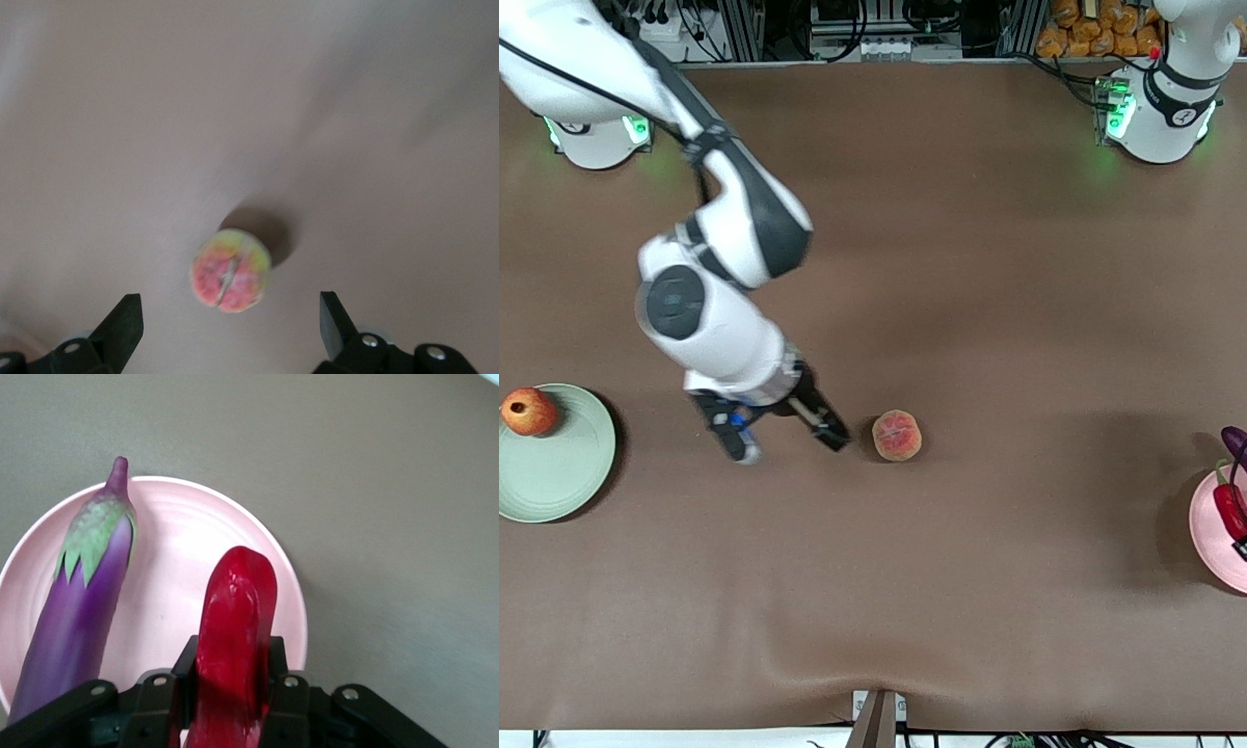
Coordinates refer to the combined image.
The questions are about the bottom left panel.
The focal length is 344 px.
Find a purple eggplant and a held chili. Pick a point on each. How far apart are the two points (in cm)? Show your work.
Purple eggplant: at (81, 598), depth: about 18.0 cm
Held chili: at (232, 624), depth: about 12.4 cm
Offset across the image: about 8.3 cm
Depth offset = 18.0 - 12.4 = 5.6 cm
Total distance = sqrt(offset across the image^2 + depth offset^2) = sqrt(8.3^2 + 5.6^2) = 10.0 cm
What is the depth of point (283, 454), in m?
0.24
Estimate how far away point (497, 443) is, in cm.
24.8
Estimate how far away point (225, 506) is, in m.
0.22
